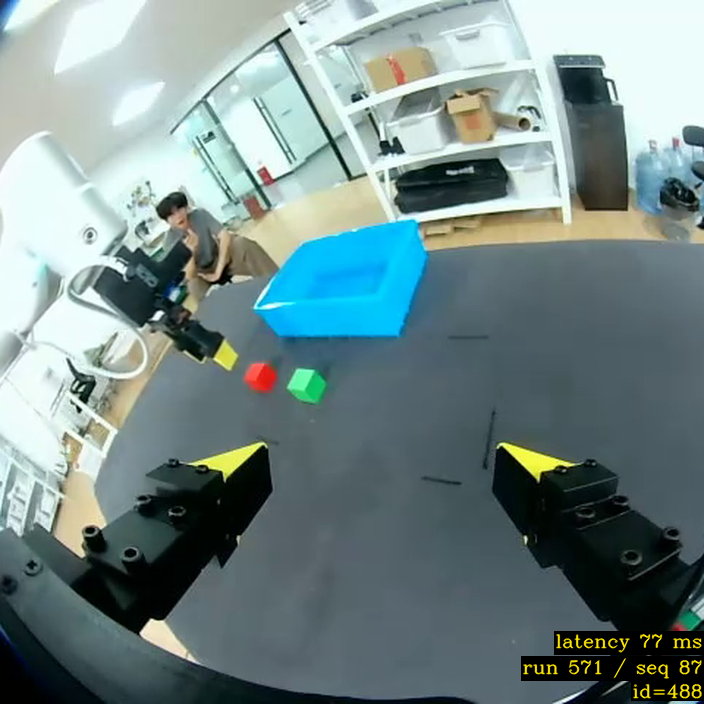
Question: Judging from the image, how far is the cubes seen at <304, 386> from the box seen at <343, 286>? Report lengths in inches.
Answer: 8.3 inches

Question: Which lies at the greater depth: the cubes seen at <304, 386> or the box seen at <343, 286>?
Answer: the box

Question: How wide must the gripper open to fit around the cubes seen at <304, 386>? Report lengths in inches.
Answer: 1.8 inches

